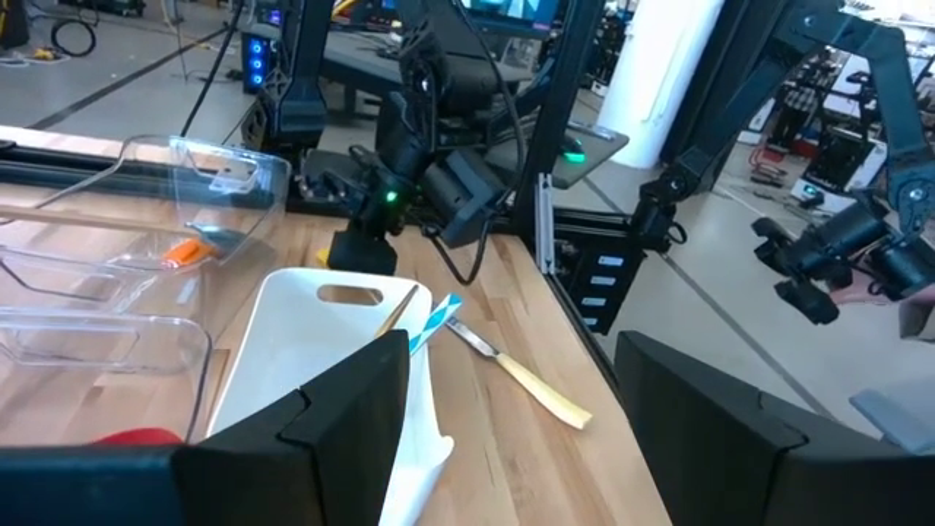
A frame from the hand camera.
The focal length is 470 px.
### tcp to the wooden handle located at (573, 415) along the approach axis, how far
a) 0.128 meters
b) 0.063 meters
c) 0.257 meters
c

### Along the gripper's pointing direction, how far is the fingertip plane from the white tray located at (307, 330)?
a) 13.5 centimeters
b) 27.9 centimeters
b

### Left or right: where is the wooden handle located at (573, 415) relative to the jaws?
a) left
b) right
b

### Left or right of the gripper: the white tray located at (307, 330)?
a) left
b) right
a

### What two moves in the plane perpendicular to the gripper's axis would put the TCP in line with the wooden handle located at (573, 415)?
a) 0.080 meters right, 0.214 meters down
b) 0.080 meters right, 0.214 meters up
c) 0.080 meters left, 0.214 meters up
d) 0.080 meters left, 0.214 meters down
a

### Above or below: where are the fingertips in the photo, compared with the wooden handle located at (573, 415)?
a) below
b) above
b

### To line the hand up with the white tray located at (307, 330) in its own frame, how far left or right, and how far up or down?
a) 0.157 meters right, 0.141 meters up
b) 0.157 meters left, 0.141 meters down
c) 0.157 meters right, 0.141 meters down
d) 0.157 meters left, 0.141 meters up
b

